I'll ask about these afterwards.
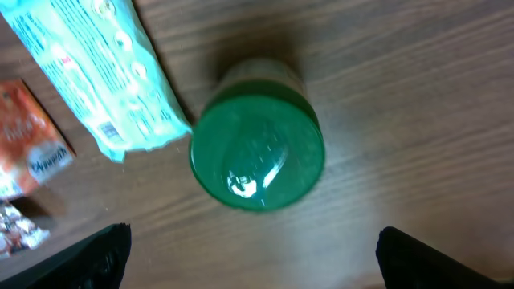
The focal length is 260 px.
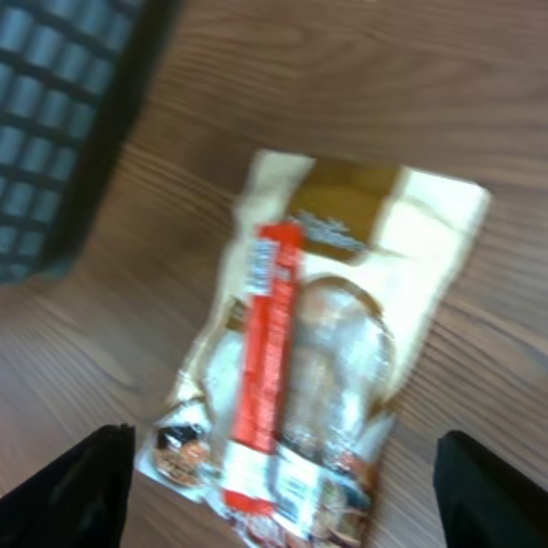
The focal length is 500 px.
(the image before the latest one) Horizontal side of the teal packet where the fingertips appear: right
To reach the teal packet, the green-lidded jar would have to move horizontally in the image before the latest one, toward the left.
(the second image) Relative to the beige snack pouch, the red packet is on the left in the image.
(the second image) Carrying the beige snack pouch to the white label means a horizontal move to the left in the frame.
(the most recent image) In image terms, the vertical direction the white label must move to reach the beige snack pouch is up.
